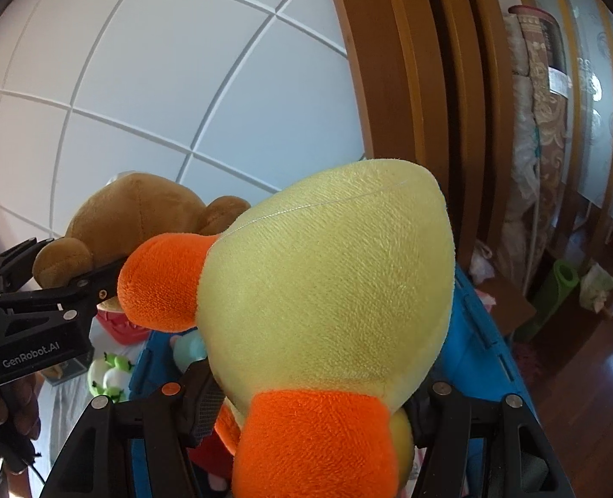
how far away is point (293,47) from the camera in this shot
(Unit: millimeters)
520mm
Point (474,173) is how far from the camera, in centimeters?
63.3cm
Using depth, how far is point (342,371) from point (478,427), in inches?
2.1in
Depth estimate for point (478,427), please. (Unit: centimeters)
5.7cm
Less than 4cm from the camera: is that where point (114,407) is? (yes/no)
no
